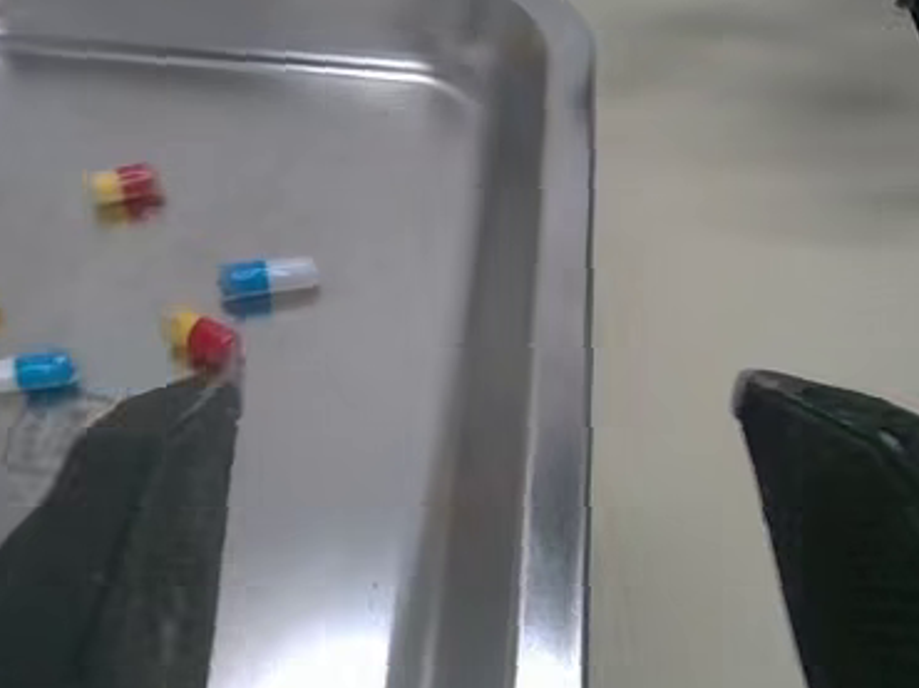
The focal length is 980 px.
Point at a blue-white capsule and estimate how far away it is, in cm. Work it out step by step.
Position in the image: (264, 276)
Edge pixels: (219, 283), (317, 269)
Size in the image = √((317 − 219)² + (283 − 269)²) = 99 px
Physical size ≈ 2.2 cm
Distance from the camera = focal length × physical size ÷ size in the image = 980 × 2.2 ÷ 99 = 21.8 cm
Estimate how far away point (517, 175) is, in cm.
22.8
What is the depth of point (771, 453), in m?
0.09
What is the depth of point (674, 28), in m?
0.30
